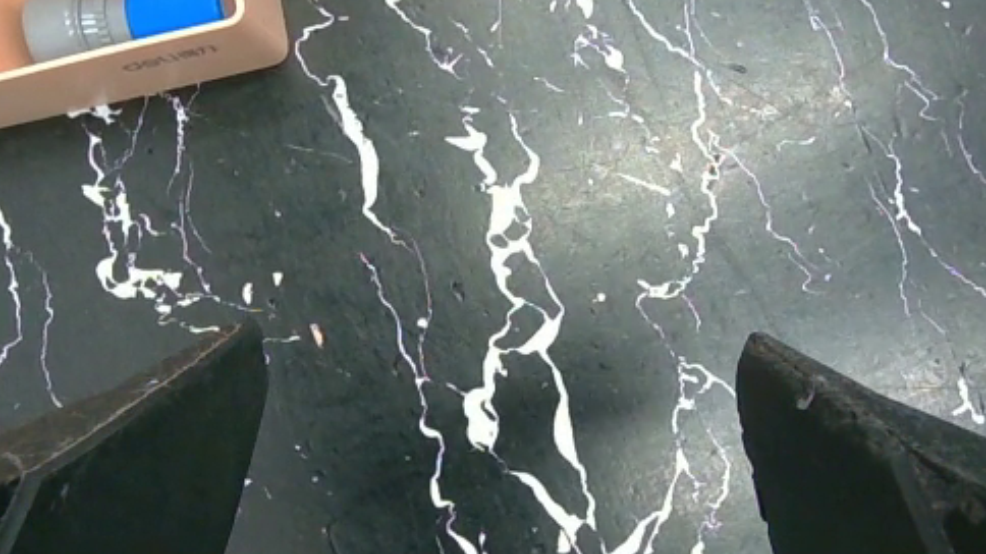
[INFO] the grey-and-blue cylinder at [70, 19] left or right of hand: left
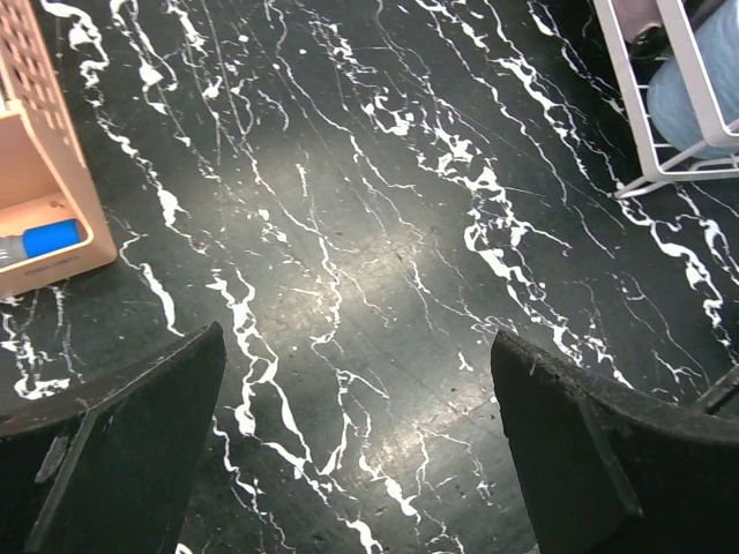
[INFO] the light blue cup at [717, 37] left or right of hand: right
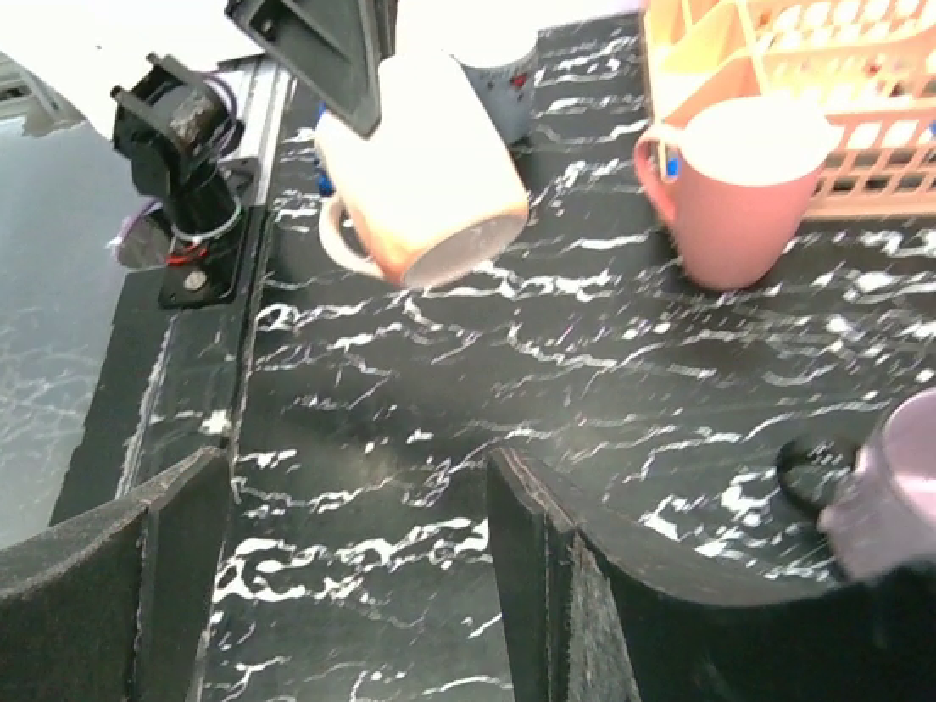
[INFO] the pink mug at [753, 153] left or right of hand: right
